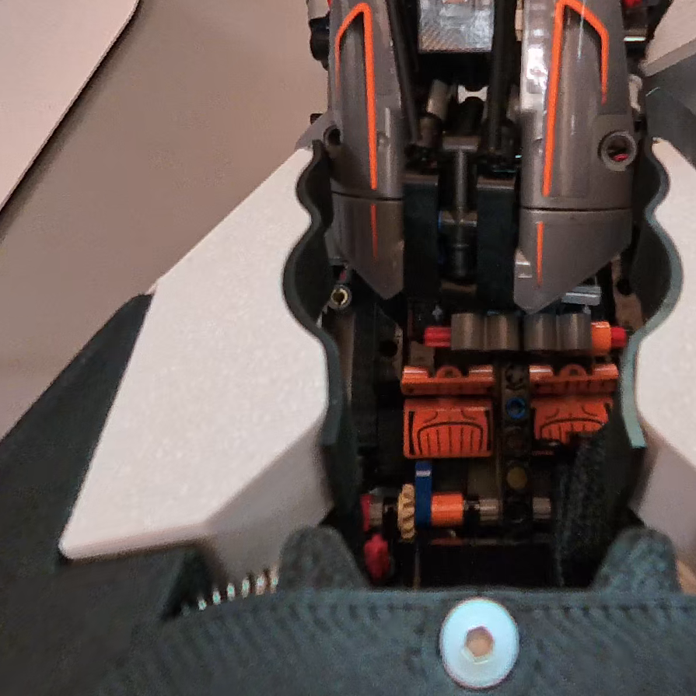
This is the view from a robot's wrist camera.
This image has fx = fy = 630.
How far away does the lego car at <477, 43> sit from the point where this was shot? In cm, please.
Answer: 11.6
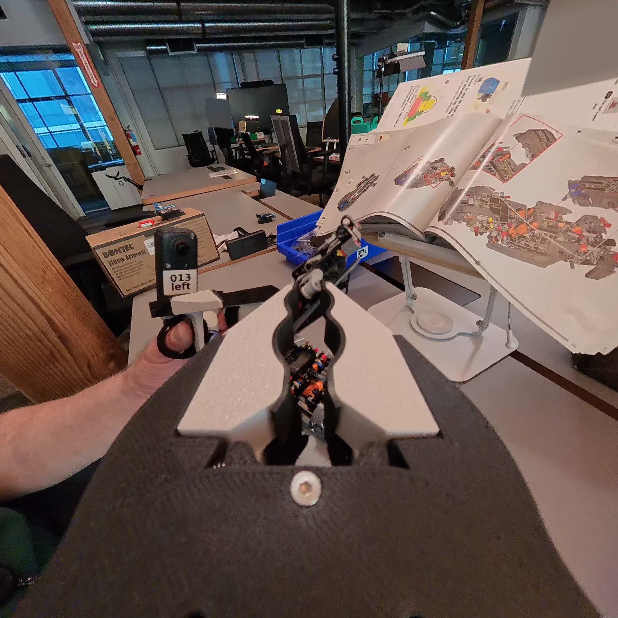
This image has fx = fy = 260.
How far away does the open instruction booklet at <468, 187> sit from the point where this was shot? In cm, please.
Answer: 32.1
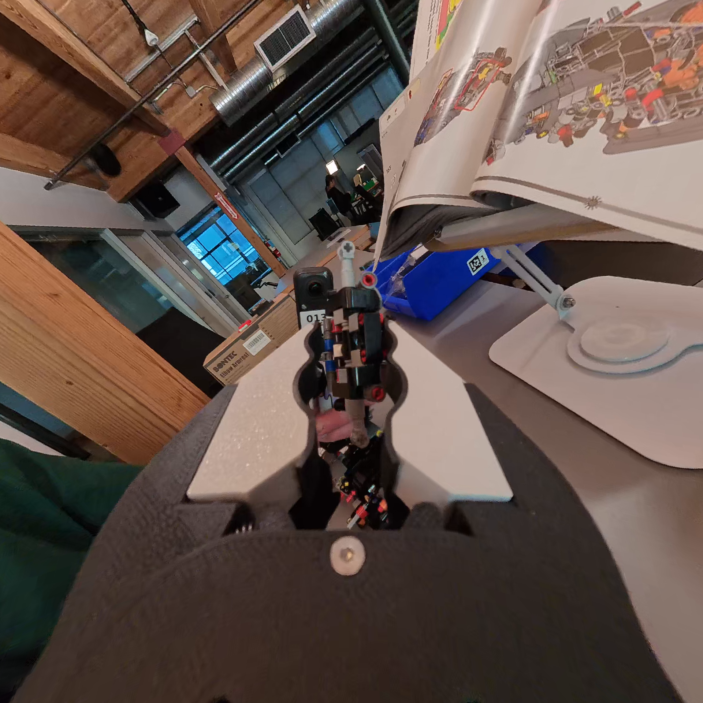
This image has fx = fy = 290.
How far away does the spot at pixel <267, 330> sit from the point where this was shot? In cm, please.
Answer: 77.1
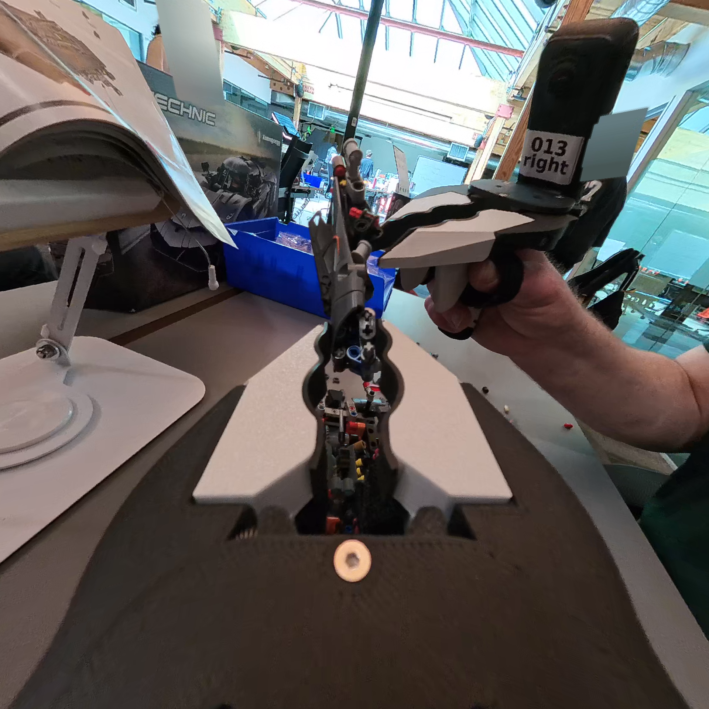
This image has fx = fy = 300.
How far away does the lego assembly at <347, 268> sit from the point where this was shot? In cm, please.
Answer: 13.6
